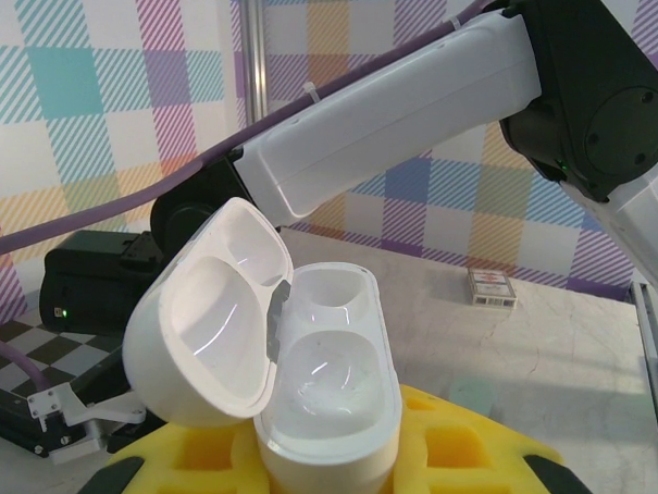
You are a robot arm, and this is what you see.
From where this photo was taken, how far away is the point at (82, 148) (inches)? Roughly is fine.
24 in
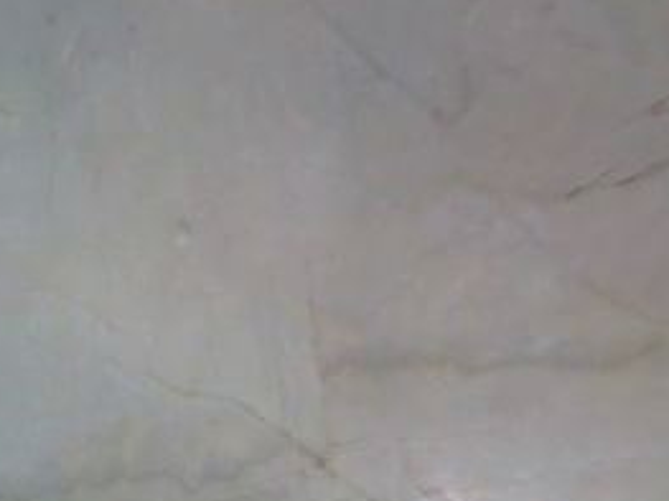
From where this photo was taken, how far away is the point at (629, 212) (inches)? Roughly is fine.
6 in
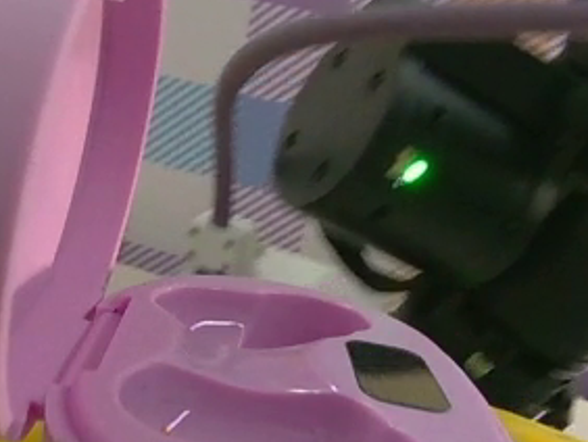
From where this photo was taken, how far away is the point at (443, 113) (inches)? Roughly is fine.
8 in
